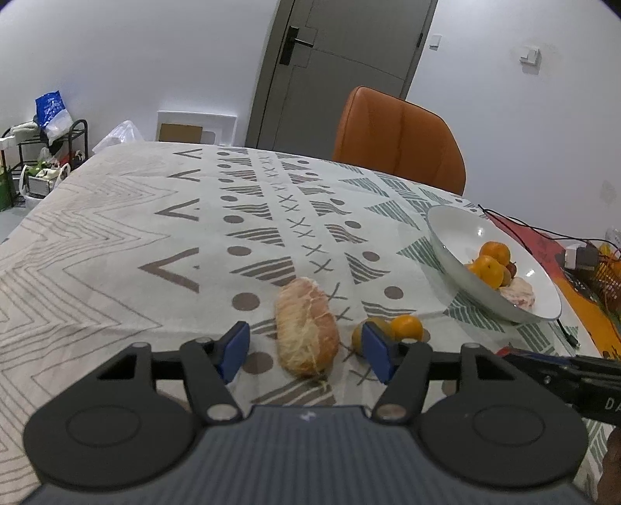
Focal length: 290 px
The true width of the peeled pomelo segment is 37 mm.
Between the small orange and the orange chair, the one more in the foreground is the small orange.
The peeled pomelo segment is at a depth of 166 mm.
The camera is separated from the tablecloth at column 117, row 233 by 199 mm.
